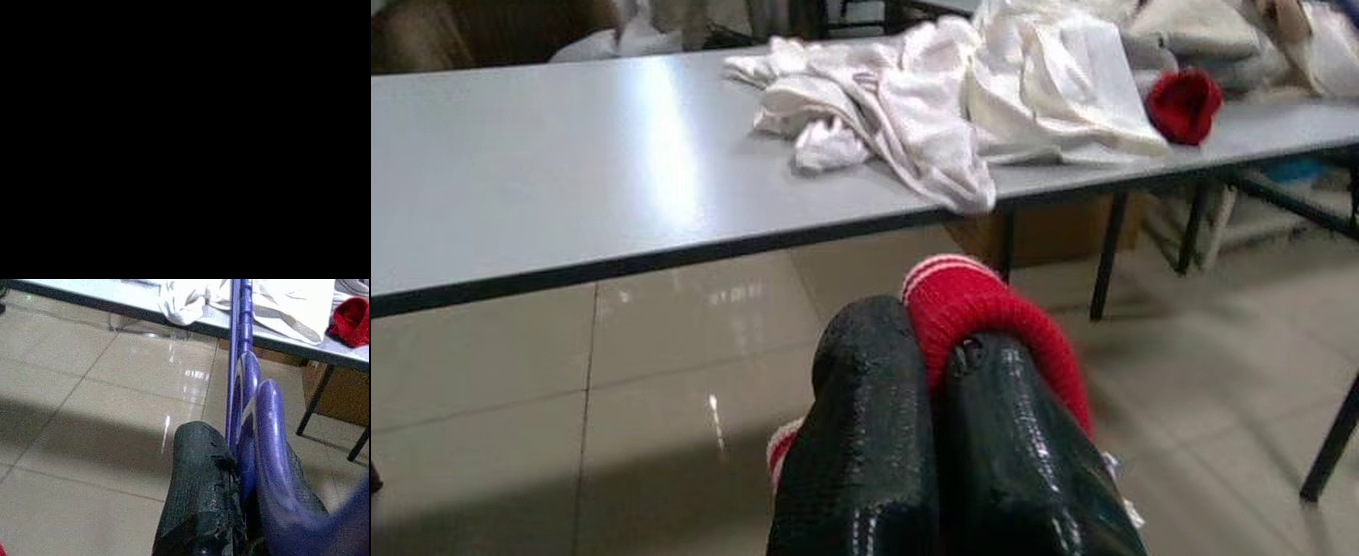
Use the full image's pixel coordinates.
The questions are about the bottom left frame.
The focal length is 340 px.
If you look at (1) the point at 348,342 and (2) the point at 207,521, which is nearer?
(2) the point at 207,521

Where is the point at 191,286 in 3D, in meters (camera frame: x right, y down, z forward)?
(0.010, -0.183, 0.476)

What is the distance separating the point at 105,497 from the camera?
1.055 meters

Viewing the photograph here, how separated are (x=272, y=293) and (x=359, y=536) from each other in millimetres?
475

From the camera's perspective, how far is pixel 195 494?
6.7 cm

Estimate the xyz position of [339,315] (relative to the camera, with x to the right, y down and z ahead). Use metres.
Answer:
(0.230, -0.152, 0.493)

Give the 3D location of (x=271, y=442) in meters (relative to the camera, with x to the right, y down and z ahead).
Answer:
(0.018, 0.005, 0.071)

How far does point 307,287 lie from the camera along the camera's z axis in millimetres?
512

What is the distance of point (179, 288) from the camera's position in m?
0.475

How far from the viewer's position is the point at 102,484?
1090 millimetres

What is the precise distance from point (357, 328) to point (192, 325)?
236 mm

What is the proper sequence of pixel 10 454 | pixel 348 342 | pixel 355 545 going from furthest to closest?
pixel 10 454 → pixel 348 342 → pixel 355 545

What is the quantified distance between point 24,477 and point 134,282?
77.6cm

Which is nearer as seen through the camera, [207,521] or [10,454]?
[207,521]

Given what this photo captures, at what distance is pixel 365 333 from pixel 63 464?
0.964 m

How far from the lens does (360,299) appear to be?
0.465m

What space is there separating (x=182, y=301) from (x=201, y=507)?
0.431 metres

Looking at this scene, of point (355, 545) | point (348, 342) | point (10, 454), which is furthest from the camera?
point (10, 454)

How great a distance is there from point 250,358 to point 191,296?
39.6cm

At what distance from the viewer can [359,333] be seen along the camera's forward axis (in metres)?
0.475

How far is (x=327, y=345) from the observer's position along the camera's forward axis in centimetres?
47.8

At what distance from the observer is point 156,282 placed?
0.547 meters

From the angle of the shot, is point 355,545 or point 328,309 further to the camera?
point 328,309
